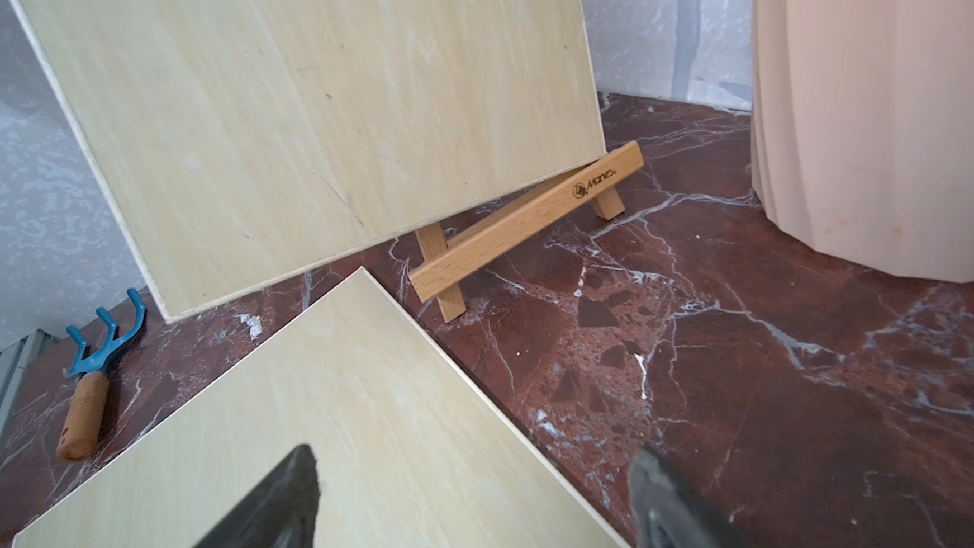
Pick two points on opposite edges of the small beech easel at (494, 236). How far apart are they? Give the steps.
Real size ≈ 19.3 cm
Edge pixels: (414, 288), (638, 146)
Size in pixels = sqrt((638 - 414)^2 + (288 - 146)^2) = 265 px
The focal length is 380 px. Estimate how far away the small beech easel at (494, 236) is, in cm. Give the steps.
Distance from the camera = focal length * real size / size in pixels = 380 * 19.3 / 265 = 27.7 cm
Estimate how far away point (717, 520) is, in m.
0.069
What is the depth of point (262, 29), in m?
0.197
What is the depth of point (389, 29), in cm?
22.1
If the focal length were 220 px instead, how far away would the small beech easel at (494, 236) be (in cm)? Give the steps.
Distance from the camera = focal length * real size / size in pixels = 220 * 19.3 / 265 = 16.0 cm
